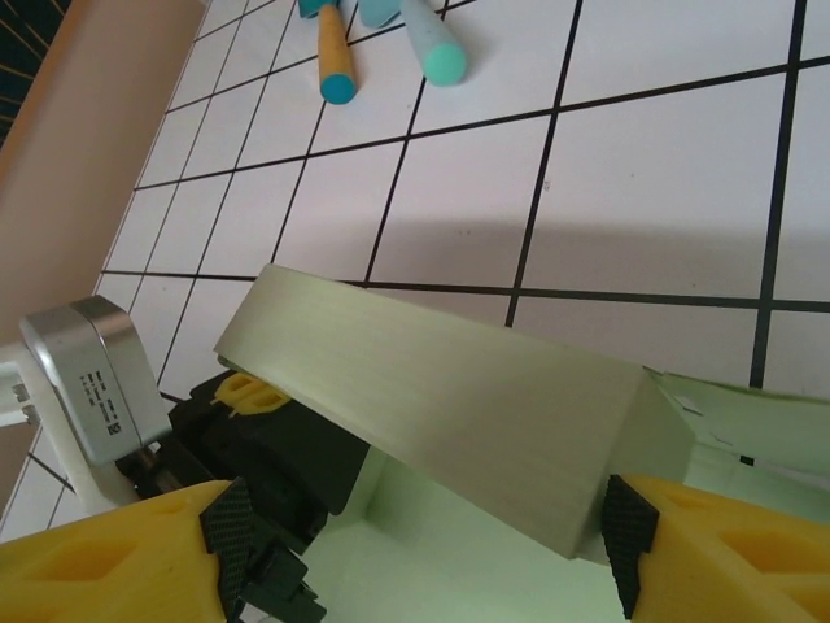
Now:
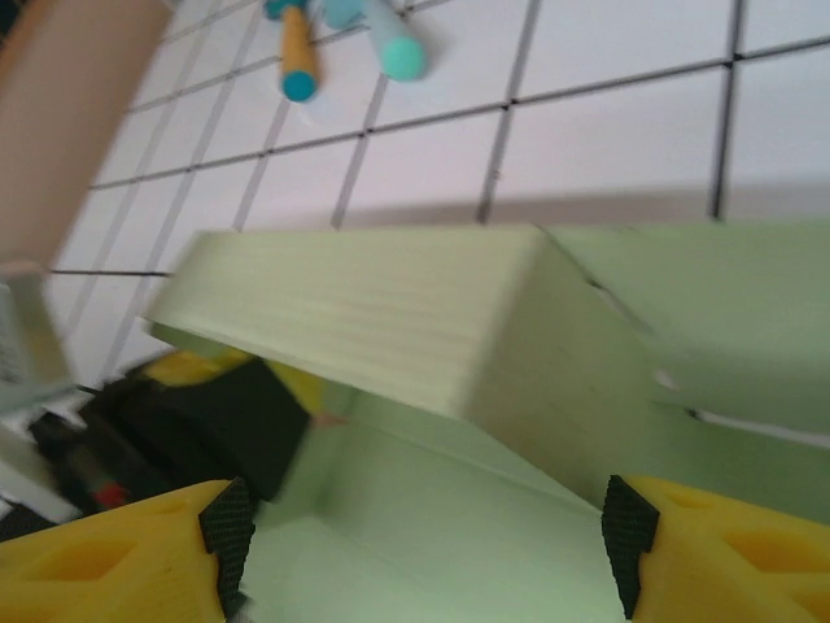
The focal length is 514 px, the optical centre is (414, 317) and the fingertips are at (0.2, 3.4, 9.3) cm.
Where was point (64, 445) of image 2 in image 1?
[145, 466]
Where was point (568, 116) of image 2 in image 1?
[618, 125]
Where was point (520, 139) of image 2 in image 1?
[567, 151]
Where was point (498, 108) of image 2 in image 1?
[546, 114]
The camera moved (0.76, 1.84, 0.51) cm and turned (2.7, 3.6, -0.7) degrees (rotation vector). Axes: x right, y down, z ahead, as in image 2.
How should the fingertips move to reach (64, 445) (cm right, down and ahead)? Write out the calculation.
In image 1: (145, 466)
Lens distortion: small
Without the rotation = (145, 466) rotated by (-2.7, -3.6, 0.7) degrees = (96, 495)
Disparity in y = 495 - 445 = 50 px
Pixels from centre = 495 - 317 = 178 px
Depth = (focal length × move down - pixels from centre × move ahead) / disparity = (514 × 1.84 - 178 × 0.51) / 50 = (945.76 - 90.78) / 50 = 854.98 / 50 = 17.1 cm
Right of the camera ≈ -11.8 cm
Down from the camera ≈ 4.3 cm
From the fingertips = (right, down, depth) - fingertips = (-11.8, 4.3, 17.1) - (0.2, 3.4, 9.3) = (-12.0, 0.9, 7.8) cm
Between the fingers? no
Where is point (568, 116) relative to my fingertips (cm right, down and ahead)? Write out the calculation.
In image 1: (618, 125)
Lens distortion: small
Without the rotation = (618, 125) rotated by (-2.7, -3.6, 0.7) degrees = (581, 158)
Disparity in y = 158 - 116 = 42 px
Pixels from centre = 158 - 317 = -159 px
Depth = (focal length × move down - pixels from centre × move ahead) / disparity = (514 × 1.84 - (-159) × 0.51) / 42 = (945.76 - (-81.09)) / 42 = 1026.85 / 42 = 24.4 cm
Right of the camera = (x - centre x) × depth / focal length = (568 - 414) × 24.4 / 514 = 7.3 cm
Down from the camera = (y - centre y) × depth / focal length = (116 - 317) × 24.4 / 514 = -9.5 cm
From the fingertips = (right, down, depth) - fingertips = (7.3, -9.5, 24.4) - (0.2, 3.4, 9.3) = (7.1, -12.9, 15.1) cm
Between the fingers? no
